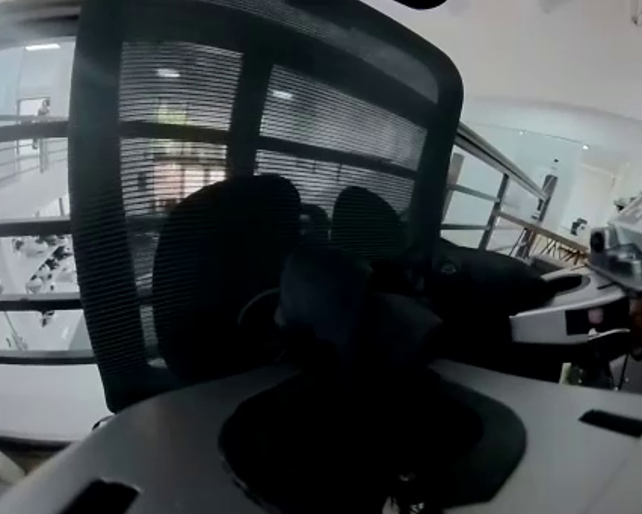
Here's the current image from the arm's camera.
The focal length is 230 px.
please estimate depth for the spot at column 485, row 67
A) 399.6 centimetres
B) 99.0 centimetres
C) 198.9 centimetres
C) 198.9 centimetres
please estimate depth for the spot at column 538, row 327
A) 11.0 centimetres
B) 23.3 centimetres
A) 11.0 centimetres
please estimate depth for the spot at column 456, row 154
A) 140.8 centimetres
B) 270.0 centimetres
B) 270.0 centimetres
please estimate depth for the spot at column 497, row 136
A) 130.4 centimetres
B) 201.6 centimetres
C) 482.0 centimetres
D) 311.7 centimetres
D) 311.7 centimetres
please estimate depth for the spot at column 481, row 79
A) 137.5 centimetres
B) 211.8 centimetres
B) 211.8 centimetres
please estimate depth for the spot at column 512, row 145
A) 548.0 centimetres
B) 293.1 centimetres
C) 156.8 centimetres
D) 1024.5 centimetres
B) 293.1 centimetres
